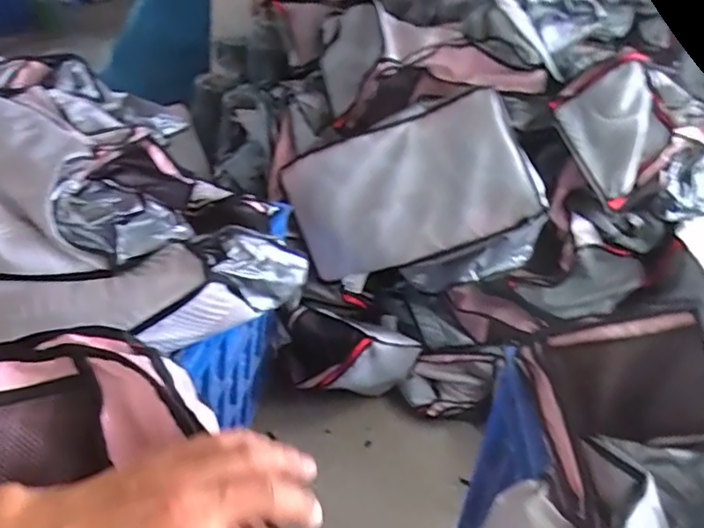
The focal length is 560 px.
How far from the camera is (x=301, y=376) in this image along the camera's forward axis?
1.308 metres

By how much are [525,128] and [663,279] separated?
0.545 meters

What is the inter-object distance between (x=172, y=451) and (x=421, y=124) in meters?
1.200

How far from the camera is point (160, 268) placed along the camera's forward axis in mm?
767

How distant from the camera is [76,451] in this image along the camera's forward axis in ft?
1.293

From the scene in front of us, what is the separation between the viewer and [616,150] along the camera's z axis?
1347mm

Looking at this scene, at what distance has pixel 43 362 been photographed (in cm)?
38.5

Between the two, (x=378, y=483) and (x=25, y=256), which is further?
(x=378, y=483)

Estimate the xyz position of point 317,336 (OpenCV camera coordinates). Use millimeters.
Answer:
(-80, 168, 1302)

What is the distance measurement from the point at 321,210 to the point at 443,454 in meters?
0.662

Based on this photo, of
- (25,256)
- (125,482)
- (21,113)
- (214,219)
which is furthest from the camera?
(214,219)

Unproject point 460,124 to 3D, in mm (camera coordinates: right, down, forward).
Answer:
(263, -338, 1365)

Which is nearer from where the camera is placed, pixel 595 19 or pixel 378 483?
pixel 378 483

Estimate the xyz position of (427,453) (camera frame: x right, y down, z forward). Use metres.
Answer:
(0.182, 0.459, 1.365)

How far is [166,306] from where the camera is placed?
71.4 cm

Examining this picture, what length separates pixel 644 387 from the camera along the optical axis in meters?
0.733

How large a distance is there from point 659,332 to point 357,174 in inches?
32.17

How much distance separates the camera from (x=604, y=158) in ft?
4.466

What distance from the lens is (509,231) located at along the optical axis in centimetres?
127.6

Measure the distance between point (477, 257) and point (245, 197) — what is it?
534mm

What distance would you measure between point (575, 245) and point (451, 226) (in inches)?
12.23

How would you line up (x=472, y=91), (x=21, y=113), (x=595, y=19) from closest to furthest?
1. (x=21, y=113)
2. (x=472, y=91)
3. (x=595, y=19)

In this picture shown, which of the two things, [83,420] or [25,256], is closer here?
[83,420]
